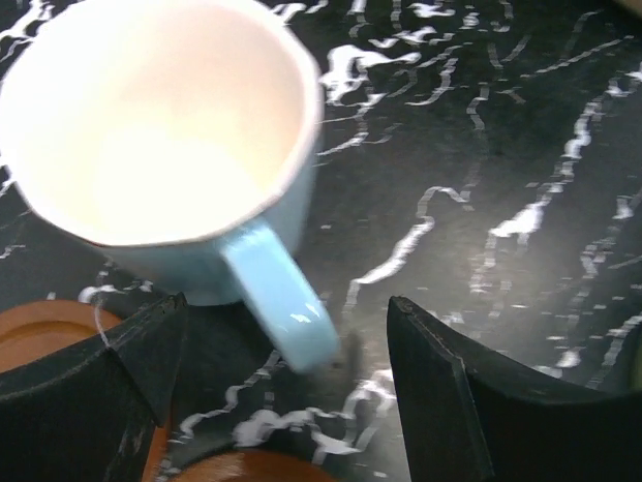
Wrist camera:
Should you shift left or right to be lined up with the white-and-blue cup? left
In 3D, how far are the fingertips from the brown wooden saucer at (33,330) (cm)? 13.0
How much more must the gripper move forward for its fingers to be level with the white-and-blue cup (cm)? 5.3
